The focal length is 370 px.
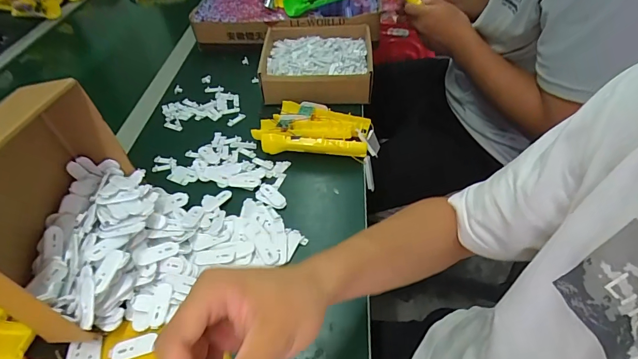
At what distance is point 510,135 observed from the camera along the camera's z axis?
2.169ft

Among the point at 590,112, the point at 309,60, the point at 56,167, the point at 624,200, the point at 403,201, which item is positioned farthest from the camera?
the point at 403,201

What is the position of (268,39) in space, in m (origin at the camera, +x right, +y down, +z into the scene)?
(-0.099, -0.273, 0.720)

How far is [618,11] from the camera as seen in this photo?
41.3cm

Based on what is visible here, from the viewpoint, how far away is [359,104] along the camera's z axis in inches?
26.71

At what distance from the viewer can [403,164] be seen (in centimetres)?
85.0

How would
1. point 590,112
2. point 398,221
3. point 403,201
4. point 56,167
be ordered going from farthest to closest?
1. point 403,201
2. point 56,167
3. point 398,221
4. point 590,112

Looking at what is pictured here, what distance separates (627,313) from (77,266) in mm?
477

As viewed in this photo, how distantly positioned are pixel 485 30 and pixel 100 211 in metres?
0.643

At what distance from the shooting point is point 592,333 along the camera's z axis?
281 millimetres

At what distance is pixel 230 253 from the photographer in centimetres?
45.5

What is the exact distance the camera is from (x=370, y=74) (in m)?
0.633

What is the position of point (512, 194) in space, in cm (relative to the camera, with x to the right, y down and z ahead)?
(17.4, 1.3, 33.3)

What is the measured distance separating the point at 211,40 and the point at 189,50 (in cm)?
6.3

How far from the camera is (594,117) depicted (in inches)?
10.68

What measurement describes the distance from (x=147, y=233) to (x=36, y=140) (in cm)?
15.3

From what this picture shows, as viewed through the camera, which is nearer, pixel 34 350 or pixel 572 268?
pixel 572 268

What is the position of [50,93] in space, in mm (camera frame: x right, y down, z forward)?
(-281, -90, 386)

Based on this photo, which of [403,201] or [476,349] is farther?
[403,201]

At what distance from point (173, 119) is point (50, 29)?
547mm

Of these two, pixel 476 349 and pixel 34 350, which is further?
pixel 476 349

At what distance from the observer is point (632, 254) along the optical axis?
0.788 feet

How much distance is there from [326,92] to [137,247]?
386 millimetres
